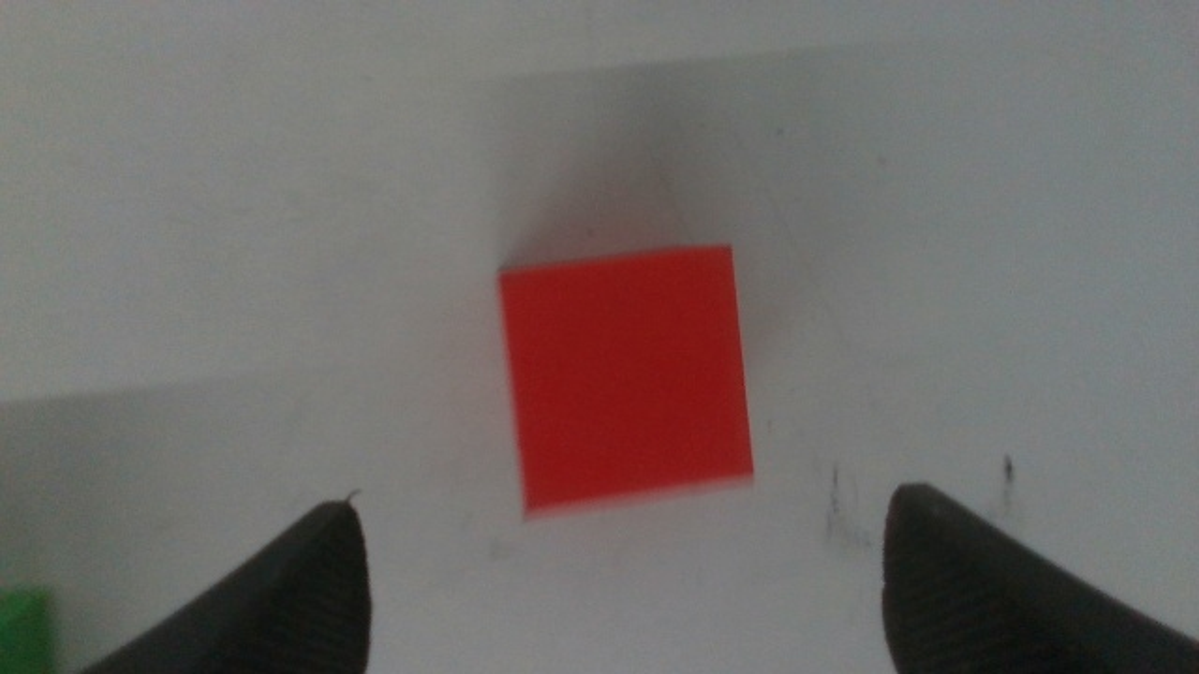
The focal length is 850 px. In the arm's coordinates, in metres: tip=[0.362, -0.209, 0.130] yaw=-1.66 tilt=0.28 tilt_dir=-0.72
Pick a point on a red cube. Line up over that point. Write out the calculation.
Red cube: at (626, 375)
Where the gripper would land: (571, 448)
Gap right in the image ≈ 0.012 m
Gap up in the image ≈ 0.015 m
Image right, in the arm's axes = (cos(yaw), sin(yaw)) = (cos(-1.66), sin(-1.66)) = (-0.089, -0.996)
Image up, in the arm's axes = (-sin(yaw), cos(yaw)) = (0.996, -0.089)
Move = gap right × image right + gap up × image up = 0.012 × (-0.089, -0.996) + 0.015 × (0.996, -0.089) = (0.014, -0.013) m
Target = tip + move = (0.362, -0.209) + (0.014, -0.013) = (0.376, -0.222) m
Distance to move = √(0.014² + (-0.013)²) = 0.019 m
Lined up already (within 0.02 m)? 0.019 < 0.02, so yes
